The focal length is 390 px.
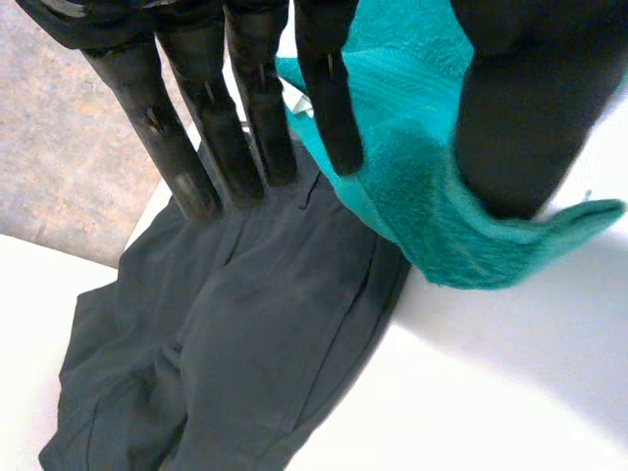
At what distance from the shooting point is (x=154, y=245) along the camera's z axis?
0.417 metres

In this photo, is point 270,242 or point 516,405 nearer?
point 516,405

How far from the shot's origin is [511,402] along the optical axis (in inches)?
6.71

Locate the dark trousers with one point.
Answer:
(245,343)

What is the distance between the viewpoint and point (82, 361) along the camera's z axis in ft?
1.239

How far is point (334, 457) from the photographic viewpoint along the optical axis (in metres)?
0.211

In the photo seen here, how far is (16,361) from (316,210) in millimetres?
551

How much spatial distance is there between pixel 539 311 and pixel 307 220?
15.4cm

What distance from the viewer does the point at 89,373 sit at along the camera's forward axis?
0.360 metres

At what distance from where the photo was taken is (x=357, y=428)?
208mm

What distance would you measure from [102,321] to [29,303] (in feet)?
0.959

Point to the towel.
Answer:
(421, 195)

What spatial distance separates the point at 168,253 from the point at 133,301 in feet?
0.202

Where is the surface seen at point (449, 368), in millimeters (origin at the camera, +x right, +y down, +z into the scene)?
(67, 65, 191)

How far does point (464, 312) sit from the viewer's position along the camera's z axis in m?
0.195

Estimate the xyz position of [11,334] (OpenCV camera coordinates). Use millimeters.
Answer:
(-446, 140, 561)

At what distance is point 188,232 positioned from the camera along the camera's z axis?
15.36 inches

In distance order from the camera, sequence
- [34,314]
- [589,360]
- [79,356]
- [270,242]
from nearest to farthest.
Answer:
1. [589,360]
2. [270,242]
3. [79,356]
4. [34,314]

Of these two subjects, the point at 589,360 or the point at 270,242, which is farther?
the point at 270,242
